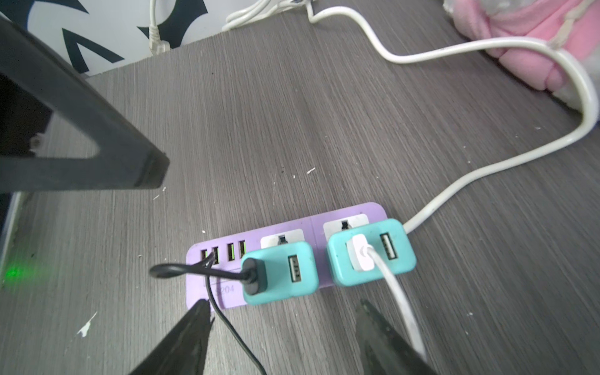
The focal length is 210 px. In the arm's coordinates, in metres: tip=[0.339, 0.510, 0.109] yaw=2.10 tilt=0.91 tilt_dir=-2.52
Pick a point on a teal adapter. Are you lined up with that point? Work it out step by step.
Teal adapter: pixel (288, 259)
Where the gripper would land if lowered straight down: (303, 302)
Error right in the image ≈ -0.002 m
Error up in the image ≈ 0.020 m
Image right, in the arm's axes = (cos(yaw), sin(yaw)) = (cos(2.10), sin(2.10)) = (-0.505, 0.863)
Image up, in the arm's axes = (-sin(yaw), cos(yaw)) = (-0.863, -0.505)
Move = error right × image right + error up × image up = -0.002 × (-0.505, 0.863) + 0.020 × (-0.863, -0.505) = (-0.016, -0.012) m
Goal = tip + move = (0.339, 0.510) + (-0.016, -0.012) = (0.323, 0.498) m
Length of the move = √((-0.016)² + (-0.012)²) = 0.02000 m
Lined up (within 0.02 m)? 0.02000 ≥ 0.02, so no
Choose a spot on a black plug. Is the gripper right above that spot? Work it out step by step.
Black plug: pixel (253, 266)
Where the gripper would land if lowered straight down: (303, 302)
Error right in the image ≈ -0.018 m
Error up in the image ≈ 0.016 m
Image right, in the arm's axes = (cos(yaw), sin(yaw)) = (cos(2.10), sin(2.10)) = (-0.505, 0.863)
Image up, in the arm's axes = (-sin(yaw), cos(yaw)) = (-0.863, -0.505)
Move = error right × image right + error up × image up = -0.018 × (-0.505, 0.863) + 0.016 × (-0.863, -0.505) = (-0.005, -0.024) m
Goal = tip + move = (0.339, 0.510) + (-0.005, -0.024) = (0.334, 0.486) m
Length of the move = √((-0.005)² + (-0.024)²) = 0.025 m
Lined up (within 0.02 m)? 0.025 ≥ 0.02, so no
